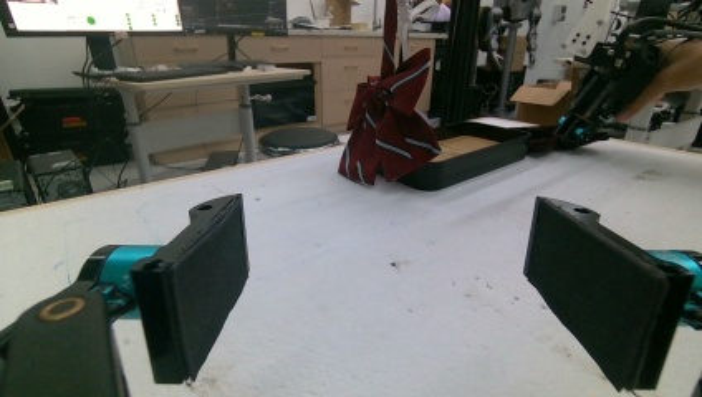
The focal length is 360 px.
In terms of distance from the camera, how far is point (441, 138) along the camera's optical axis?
19.01 inches

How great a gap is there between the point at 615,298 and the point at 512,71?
3.981m

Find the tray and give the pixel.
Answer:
(467, 153)

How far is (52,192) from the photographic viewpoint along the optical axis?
4.270ft

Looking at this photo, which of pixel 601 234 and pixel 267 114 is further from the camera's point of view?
pixel 267 114

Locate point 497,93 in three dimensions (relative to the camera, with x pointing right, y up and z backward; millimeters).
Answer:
(1416, 1019, -3471)

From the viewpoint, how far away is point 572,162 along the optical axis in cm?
43.5

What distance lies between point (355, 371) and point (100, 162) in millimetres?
2644

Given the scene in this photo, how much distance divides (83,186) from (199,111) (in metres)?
1.073

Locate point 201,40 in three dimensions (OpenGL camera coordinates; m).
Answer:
(-0.939, 0.989, -2.235)

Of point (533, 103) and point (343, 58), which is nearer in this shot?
point (533, 103)

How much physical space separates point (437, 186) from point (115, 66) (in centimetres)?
161.4

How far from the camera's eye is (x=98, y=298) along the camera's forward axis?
2.41 inches

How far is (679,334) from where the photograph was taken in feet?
0.594

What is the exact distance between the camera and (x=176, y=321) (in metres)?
0.066

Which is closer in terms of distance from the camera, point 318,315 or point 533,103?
point 318,315

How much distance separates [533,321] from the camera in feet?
0.619

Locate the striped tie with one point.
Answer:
[389,131]

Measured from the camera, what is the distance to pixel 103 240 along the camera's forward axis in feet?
0.862
